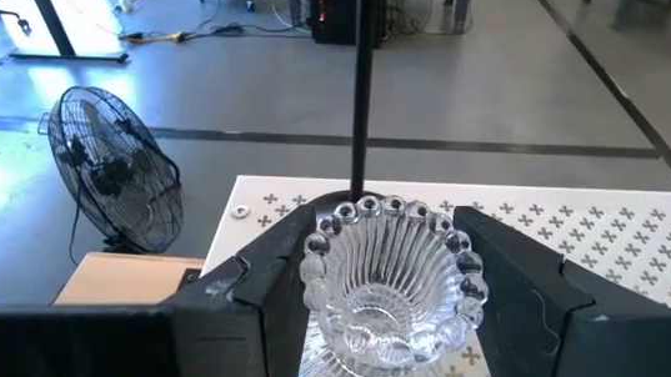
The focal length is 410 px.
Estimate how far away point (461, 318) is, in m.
0.088
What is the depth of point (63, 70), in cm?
250.9
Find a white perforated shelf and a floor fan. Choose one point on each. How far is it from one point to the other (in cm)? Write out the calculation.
White perforated shelf: pixel (646, 240), depth ≈ 20.7 cm
Floor fan: pixel (110, 185), depth ≈ 121.0 cm
Gap in the image plane ≈ 87.1 cm
Depth gap = 121.0 - 20.7 = 100.3 cm
Straight-line distance = √(gap in the image plane² + depth gap²) = √(87.1² + 100.3²) = 132.8 cm
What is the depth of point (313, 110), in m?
2.141
